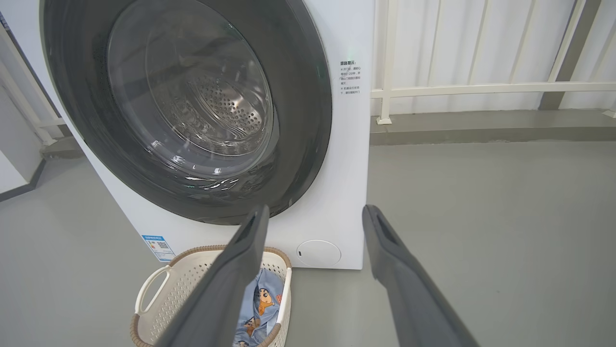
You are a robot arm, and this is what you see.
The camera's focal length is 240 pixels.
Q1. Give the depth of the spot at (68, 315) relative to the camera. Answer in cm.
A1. Its depth is about 57.1 cm.

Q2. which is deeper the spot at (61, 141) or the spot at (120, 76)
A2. The farther one is the spot at (61, 141).

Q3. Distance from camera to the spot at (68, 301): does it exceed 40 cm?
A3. yes

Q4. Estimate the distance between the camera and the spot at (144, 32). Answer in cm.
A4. Around 36.3 cm.

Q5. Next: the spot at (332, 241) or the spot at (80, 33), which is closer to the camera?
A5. It's the spot at (80, 33).

